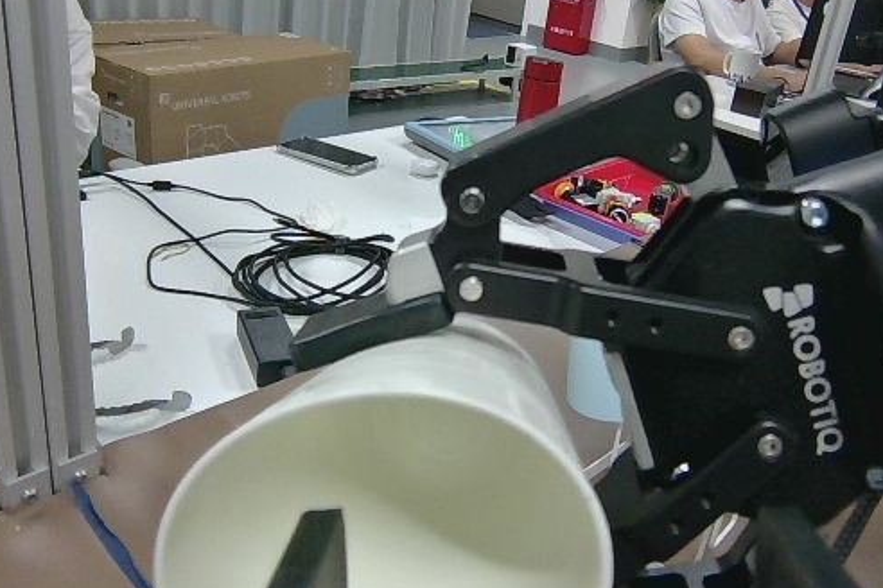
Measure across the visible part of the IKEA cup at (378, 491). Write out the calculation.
Actual size ≈ 7.6 cm
Edges: (174, 491), (593, 491)
Apparent size = 593 - 174 = 419 px
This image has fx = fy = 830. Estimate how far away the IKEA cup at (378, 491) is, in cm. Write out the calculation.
Distance = focal length · actual size / apparent size = 830 · 7.6 / 419 = 15.1 cm
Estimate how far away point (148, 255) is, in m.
1.024
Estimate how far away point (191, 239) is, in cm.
107.9
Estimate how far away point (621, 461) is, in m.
0.209
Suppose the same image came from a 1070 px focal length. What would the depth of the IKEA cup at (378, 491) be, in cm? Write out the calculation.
Distance = focal length · actual size / apparent size = 1070 · 7.6 / 419 = 19.4 cm
